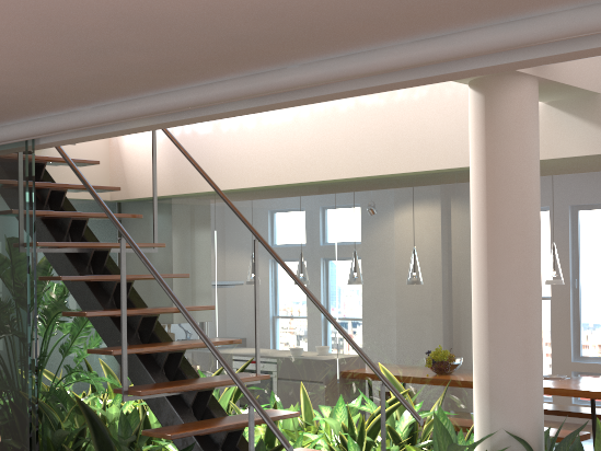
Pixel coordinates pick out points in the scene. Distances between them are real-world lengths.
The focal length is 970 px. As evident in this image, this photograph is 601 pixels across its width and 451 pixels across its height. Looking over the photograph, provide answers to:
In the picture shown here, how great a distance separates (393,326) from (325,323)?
578 mm

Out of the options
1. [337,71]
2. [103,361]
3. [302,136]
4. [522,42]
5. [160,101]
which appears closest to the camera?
[522,42]

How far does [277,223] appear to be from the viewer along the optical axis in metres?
6.79

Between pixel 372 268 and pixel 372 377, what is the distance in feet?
2.27

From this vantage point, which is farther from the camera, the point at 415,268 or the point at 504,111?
the point at 415,268

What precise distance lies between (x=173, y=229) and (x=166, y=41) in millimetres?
4871

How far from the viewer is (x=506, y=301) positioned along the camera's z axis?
14.4 feet

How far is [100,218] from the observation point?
5.28 meters

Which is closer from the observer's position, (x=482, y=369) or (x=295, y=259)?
(x=482, y=369)

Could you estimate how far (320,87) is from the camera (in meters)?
3.22

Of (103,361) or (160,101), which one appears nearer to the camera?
(160,101)

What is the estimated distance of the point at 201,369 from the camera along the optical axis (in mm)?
7317

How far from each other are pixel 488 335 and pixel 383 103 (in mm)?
2012

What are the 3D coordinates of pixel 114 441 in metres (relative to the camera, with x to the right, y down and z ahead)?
(-0.79, 0.92, 4.15)

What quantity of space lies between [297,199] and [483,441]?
266 cm

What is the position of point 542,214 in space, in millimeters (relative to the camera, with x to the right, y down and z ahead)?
(2675, -128, 10612)

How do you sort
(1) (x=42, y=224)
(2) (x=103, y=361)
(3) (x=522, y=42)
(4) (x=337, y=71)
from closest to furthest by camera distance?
(3) (x=522, y=42) → (4) (x=337, y=71) → (1) (x=42, y=224) → (2) (x=103, y=361)

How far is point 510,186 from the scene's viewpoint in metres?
4.41

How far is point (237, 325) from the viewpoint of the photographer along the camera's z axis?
7057 millimetres

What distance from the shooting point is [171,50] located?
2.90m

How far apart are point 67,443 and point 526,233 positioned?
8.87ft

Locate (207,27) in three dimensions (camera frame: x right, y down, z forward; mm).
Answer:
(-246, -526, 2630)

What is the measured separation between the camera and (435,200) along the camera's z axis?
5.85 metres
